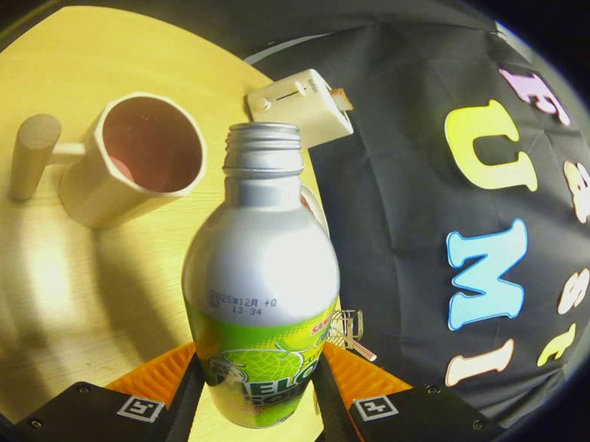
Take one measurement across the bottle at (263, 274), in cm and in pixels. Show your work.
Real size ≈ 5.8 cm
Edge pixels: (187, 253), (336, 294)
Size in pixels = √((336 − 187)² + (294 − 253)²) = 155 px
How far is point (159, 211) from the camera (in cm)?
27.3
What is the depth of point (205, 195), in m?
0.336
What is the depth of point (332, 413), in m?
0.080
